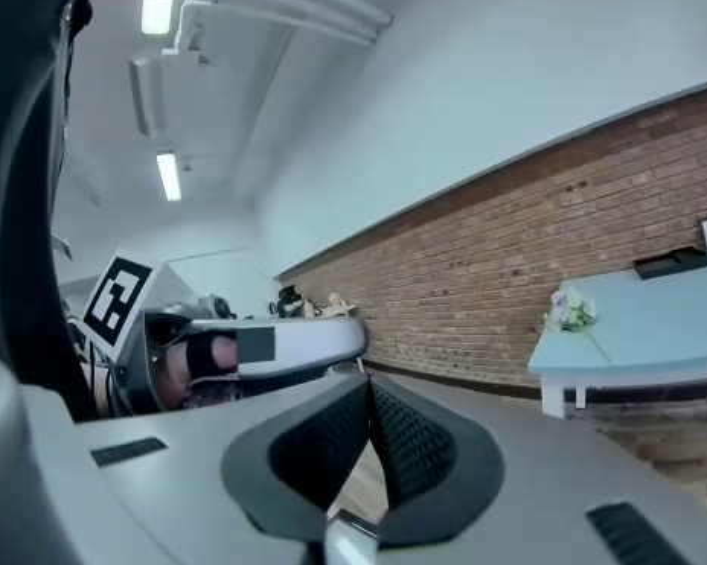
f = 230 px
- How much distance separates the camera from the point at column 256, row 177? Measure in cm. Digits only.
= 353.2
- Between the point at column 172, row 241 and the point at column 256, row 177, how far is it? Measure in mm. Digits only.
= 1925
